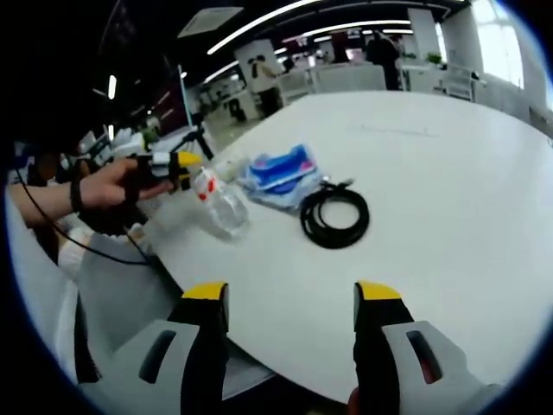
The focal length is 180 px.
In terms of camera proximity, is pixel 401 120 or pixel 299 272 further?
pixel 401 120

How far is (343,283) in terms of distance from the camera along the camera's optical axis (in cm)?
19.6

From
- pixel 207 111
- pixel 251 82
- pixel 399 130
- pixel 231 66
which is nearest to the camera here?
pixel 399 130

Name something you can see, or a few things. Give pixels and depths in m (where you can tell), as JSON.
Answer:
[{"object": "bottle", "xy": [221, 206], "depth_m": 0.289}, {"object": "coiled black cable", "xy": [334, 217]}]

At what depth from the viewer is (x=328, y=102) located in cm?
79.1

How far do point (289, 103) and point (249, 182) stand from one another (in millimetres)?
2784

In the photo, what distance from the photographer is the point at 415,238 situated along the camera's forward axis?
0.200 metres

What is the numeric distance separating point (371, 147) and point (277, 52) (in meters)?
4.092

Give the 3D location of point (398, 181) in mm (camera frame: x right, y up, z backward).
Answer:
(202, 37, -282)

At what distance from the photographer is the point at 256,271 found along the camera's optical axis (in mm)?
245

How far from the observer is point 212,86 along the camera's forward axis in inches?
153.83

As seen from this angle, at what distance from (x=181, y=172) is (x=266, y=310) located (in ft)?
1.008

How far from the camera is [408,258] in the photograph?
18.5 centimetres

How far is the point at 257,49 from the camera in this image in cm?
313.8

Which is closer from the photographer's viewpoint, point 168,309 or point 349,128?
point 168,309

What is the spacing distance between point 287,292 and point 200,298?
0.147 m

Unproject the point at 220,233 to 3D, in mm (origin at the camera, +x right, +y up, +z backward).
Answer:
(-122, -59, -327)

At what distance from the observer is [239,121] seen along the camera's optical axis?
164.46 inches
